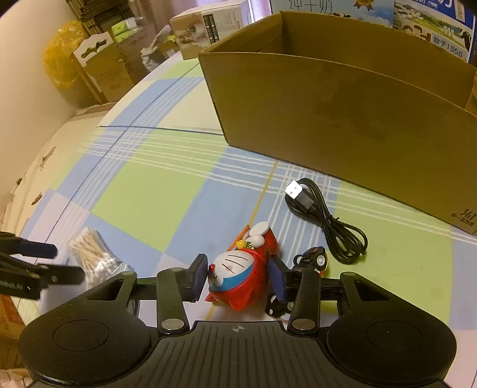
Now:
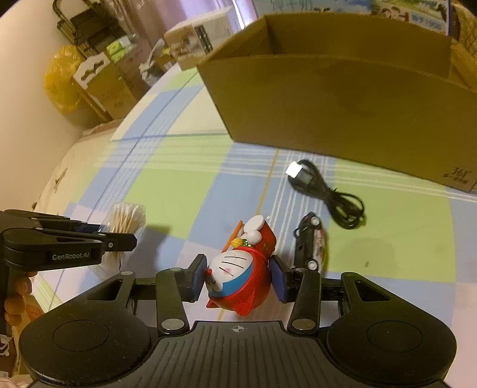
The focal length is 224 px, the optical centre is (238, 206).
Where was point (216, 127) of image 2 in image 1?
[211, 126]
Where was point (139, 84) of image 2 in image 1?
[138, 69]
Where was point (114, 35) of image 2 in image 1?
[122, 16]
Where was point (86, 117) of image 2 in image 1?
[81, 96]
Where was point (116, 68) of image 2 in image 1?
[118, 49]
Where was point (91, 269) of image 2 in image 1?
hidden
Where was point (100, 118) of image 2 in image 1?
[95, 99]
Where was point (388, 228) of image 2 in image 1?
[387, 267]
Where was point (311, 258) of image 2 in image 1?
hidden
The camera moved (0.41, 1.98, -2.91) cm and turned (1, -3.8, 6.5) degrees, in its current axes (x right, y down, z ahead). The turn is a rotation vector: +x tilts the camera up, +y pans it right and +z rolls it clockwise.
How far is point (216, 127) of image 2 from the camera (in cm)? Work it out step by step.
In image 1: (211, 126)
Lens distortion: small
Without the rotation = (211, 126) rotated by (-1, 3.8, -6.5) degrees = (218, 134)
Disparity in y = 134 - 127 = 7 px, too small to triangulate
Estimated depth ~ 34.3 cm
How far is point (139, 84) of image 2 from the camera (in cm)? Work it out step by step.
In image 1: (138, 69)
Lens distortion: too large to triangulate
Estimated depth ~ 100.9 cm
